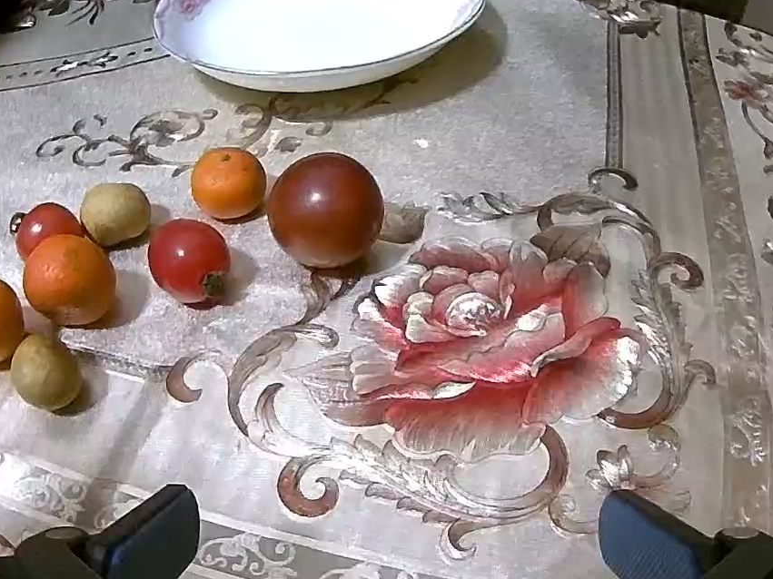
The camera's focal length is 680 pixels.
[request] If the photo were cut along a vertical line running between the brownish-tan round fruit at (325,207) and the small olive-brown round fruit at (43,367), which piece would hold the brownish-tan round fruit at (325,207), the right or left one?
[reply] right
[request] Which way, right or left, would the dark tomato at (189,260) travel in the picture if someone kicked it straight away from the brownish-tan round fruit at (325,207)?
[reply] left
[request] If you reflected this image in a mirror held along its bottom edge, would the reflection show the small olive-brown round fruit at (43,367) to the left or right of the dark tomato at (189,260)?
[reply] left
